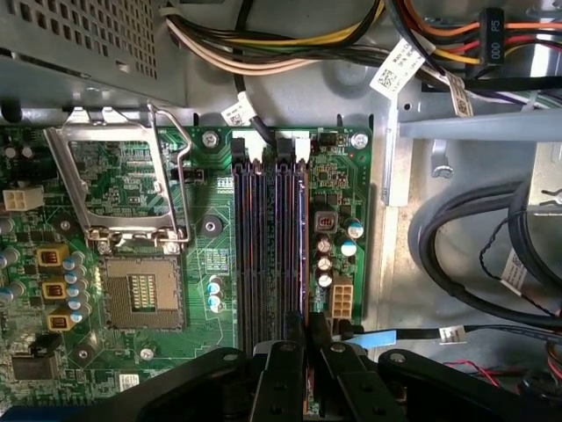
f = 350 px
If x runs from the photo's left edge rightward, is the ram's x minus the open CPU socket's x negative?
no

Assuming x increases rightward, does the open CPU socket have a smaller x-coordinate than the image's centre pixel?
yes

